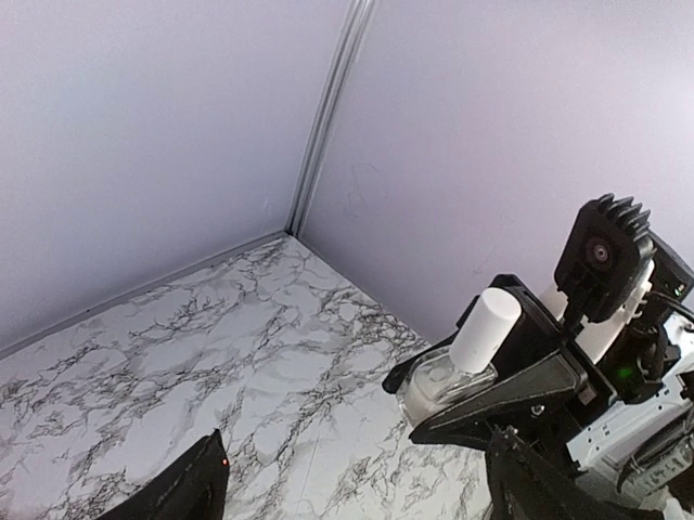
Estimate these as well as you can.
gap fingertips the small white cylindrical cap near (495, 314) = 6.2 cm
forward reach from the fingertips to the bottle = 4.4 cm
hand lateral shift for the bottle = 3.8 cm to the right
